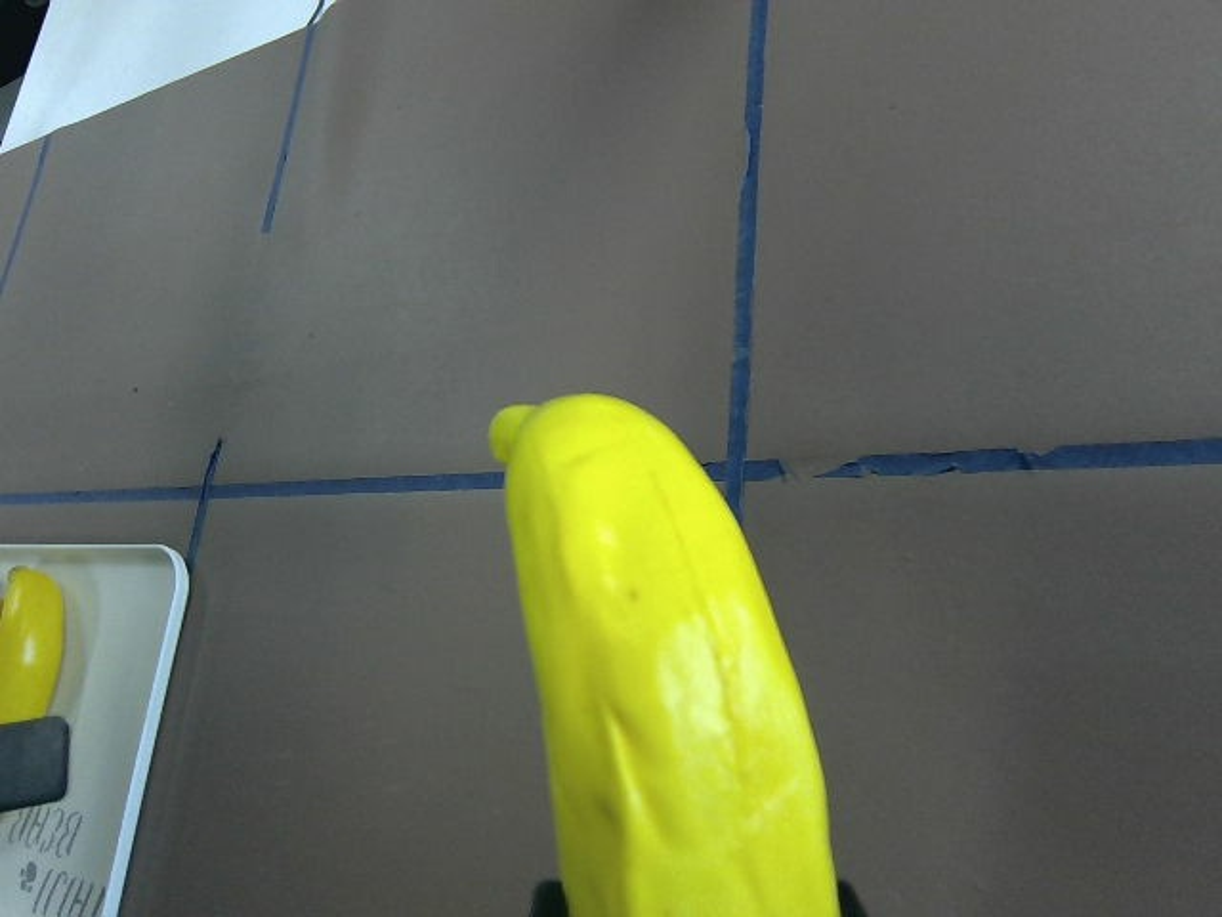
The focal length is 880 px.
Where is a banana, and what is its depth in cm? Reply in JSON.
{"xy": [690, 801], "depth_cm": 12.0}
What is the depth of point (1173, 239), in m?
0.36
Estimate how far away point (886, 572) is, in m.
0.38
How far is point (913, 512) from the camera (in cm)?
38.1
